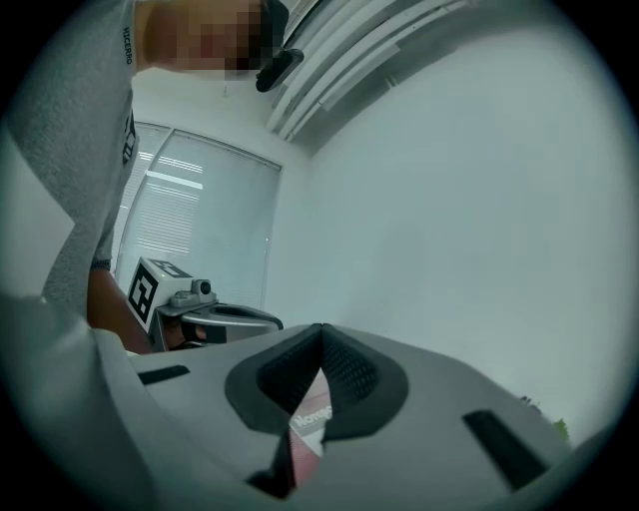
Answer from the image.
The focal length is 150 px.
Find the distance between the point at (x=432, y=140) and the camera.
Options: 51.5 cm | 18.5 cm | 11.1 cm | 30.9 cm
51.5 cm

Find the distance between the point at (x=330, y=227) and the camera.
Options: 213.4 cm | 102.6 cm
102.6 cm

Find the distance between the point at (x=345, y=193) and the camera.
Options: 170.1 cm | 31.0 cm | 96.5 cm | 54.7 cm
96.5 cm

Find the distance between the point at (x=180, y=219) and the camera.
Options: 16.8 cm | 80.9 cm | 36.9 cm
80.9 cm

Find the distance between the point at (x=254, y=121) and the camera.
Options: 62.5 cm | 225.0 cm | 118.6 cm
118.6 cm

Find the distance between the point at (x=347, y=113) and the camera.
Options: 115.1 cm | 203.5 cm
115.1 cm

